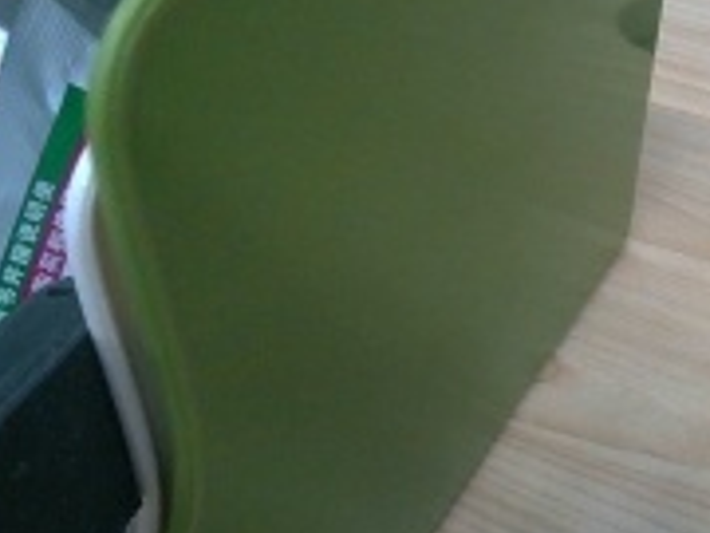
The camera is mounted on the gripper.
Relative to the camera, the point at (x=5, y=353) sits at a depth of 73 mm.
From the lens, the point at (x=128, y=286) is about 76 mm away.
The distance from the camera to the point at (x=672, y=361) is 193 mm.
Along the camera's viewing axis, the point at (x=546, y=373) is 195 mm out.
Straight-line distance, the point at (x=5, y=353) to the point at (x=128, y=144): 21 mm.
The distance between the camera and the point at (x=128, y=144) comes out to 68 mm.
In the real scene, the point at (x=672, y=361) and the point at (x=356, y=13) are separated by 137 mm, point to point.
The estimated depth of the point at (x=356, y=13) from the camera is 87 mm.
